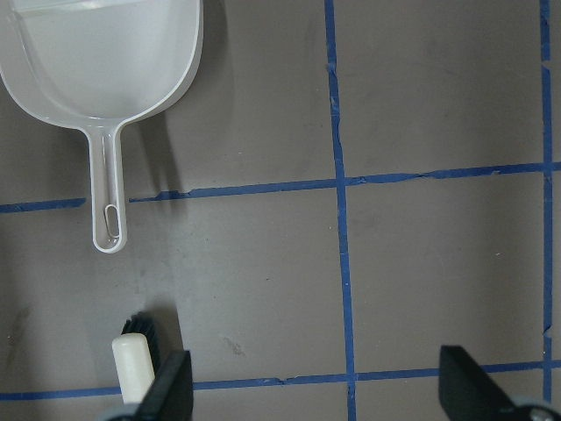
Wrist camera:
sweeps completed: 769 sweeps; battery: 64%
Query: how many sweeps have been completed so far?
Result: 769 sweeps have been completed so far.
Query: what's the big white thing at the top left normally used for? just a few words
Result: collecting swept-up dirt
Query: How far do you reckon point x=167, y=75 is from point x=341, y=315? (in centimeters)
Result: 34.5 cm
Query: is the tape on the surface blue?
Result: yes, the tape is blue.
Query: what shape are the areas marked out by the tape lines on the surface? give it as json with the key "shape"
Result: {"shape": "rectangle"}
Query: Tell me the distance between the dustpan at x=104, y=60 and point x=365, y=300. (in centimeters)
Result: 41.1 cm
